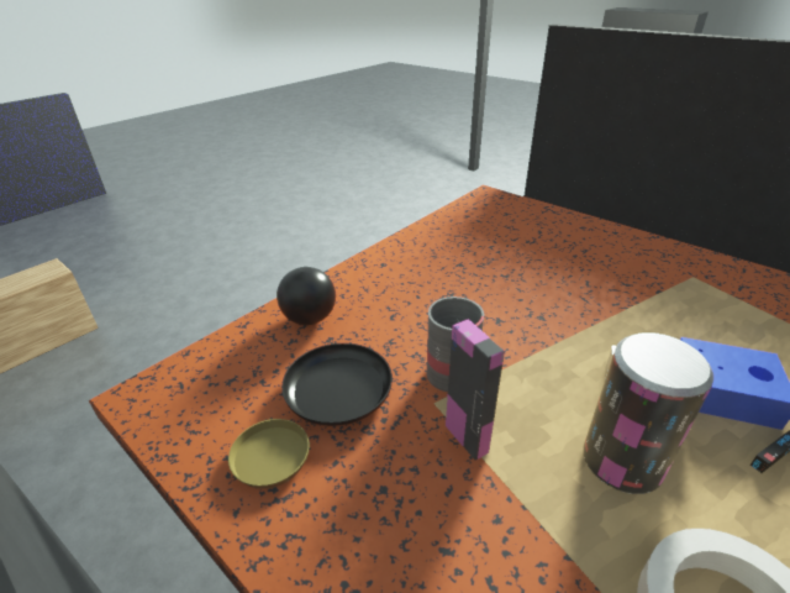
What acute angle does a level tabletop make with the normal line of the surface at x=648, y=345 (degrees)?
90°
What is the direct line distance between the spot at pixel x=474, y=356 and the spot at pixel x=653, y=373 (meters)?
0.12 m
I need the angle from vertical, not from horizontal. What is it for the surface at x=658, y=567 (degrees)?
90°
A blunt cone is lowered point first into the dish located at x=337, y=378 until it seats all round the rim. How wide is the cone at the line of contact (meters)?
0.11 m
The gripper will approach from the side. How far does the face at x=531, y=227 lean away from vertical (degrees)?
90°
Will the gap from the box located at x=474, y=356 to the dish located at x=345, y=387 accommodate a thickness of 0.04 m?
yes
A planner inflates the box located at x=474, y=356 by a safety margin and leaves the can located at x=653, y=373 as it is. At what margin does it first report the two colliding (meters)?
0.08 m
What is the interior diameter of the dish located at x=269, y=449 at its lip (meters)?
0.07 m
